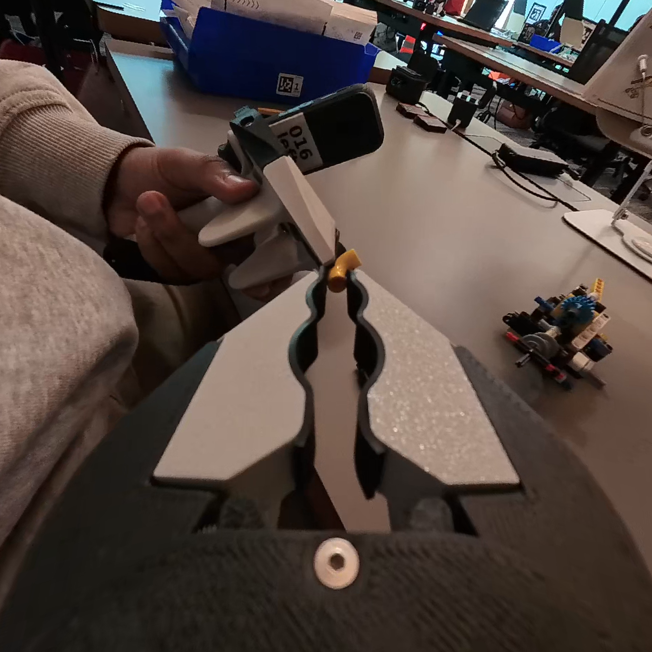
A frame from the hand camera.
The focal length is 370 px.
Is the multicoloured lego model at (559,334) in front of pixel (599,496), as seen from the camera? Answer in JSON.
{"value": false}

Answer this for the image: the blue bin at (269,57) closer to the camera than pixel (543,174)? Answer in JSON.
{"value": true}

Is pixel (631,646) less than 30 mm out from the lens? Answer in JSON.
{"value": false}

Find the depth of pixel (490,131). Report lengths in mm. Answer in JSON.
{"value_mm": 806}

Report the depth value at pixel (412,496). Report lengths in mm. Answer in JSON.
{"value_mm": 71}

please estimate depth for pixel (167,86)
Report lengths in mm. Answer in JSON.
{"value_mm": 511}

